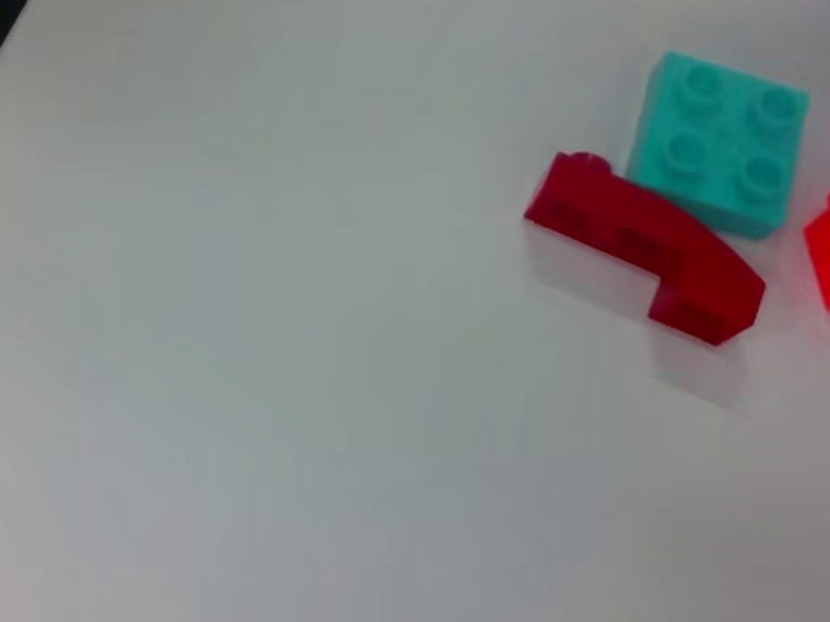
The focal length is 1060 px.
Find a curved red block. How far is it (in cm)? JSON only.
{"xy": [643, 247], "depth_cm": 20.9}
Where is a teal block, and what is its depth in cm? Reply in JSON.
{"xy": [715, 137], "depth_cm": 21.6}
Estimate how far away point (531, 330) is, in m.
0.214
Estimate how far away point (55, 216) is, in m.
0.212
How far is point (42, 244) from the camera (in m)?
0.210
